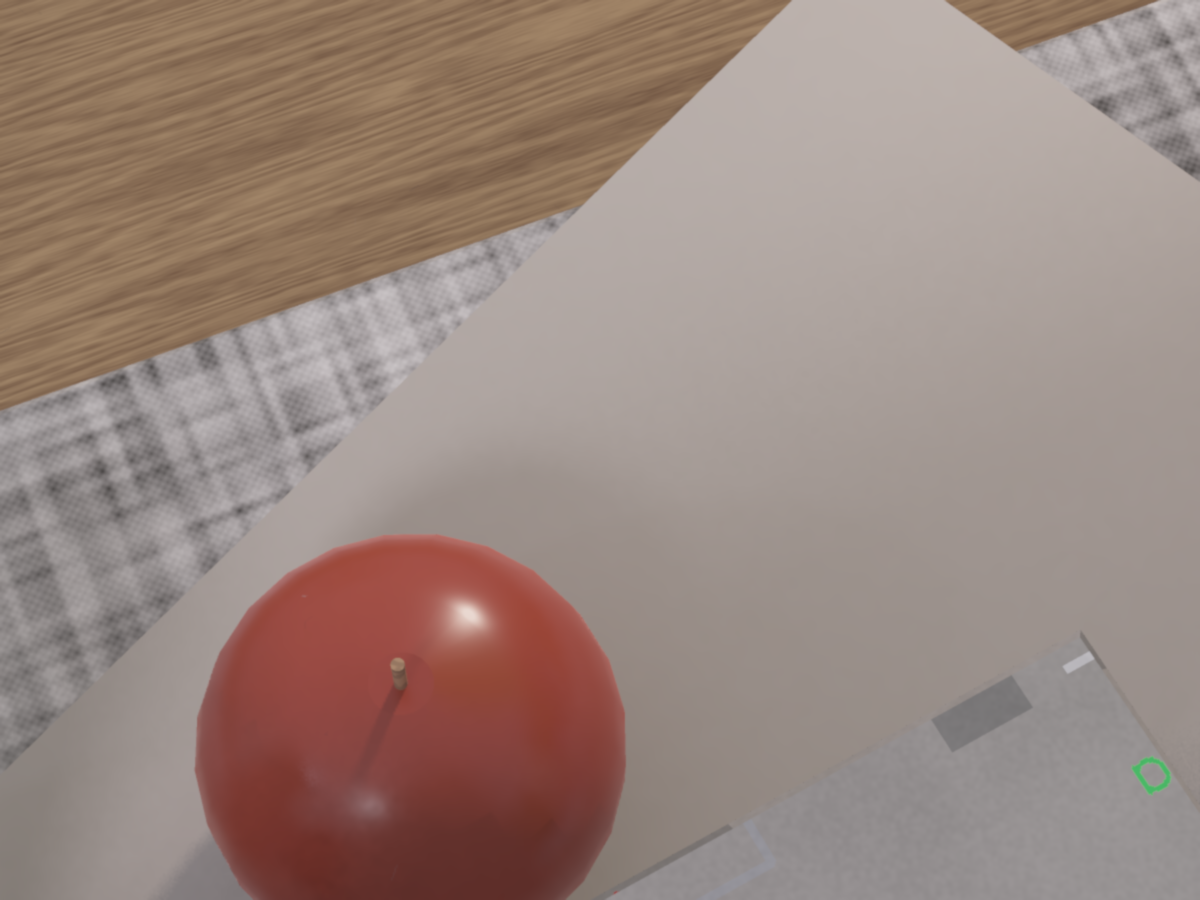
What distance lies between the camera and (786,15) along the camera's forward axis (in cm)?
61.4

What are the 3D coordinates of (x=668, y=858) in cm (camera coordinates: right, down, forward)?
(0.6, 3.8, 23.7)

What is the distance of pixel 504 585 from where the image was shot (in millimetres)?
479

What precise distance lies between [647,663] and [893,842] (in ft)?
1.011

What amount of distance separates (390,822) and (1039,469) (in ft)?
0.607

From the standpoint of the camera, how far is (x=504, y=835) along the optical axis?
0.461 m

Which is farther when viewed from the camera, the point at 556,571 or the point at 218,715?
the point at 556,571

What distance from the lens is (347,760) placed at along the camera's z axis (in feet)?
1.497

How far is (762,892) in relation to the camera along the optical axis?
0.235m

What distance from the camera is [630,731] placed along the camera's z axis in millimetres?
538

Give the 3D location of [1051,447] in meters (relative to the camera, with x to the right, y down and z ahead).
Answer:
(0.101, -0.001, 0.567)

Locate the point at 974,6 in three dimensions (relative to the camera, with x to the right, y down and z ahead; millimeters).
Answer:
(218, -258, 1470)

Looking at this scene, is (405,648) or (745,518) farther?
(745,518)

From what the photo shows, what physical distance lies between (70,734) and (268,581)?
5.3 cm

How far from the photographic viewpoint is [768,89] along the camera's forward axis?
0.605 m

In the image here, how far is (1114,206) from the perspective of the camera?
593 millimetres

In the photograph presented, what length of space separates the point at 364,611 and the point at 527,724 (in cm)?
3.7

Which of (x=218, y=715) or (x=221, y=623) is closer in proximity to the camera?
(x=218, y=715)

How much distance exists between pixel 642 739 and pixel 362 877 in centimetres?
9.5

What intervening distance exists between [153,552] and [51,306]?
85.7 cm

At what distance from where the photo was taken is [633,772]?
0.534 metres
